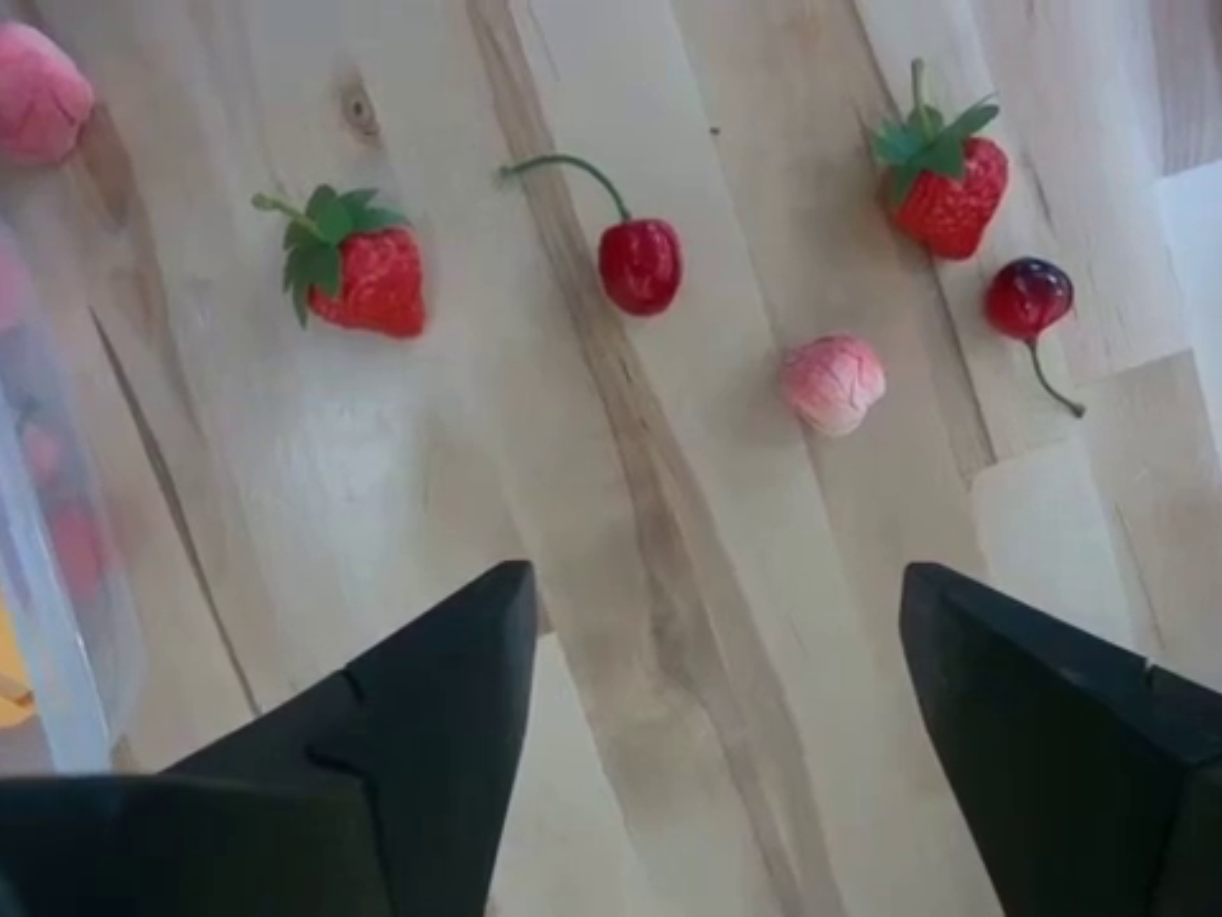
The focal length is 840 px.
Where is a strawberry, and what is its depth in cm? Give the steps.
Position in the image: (352, 271)
Edge pixels: (333, 188), (345, 328)
Apparent size = √((345 − 333)² + (328 − 188)²) = 141 px
Physical size ≈ 3.5 cm
Depth = focal length × physical size ÷ apparent size = 840 × 3.5 ÷ 141 = 20.9 cm
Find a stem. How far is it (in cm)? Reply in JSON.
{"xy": [556, 156], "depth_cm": 23.0}
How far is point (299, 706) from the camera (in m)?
0.067
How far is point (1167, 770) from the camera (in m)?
0.062
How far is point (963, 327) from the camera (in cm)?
25.3
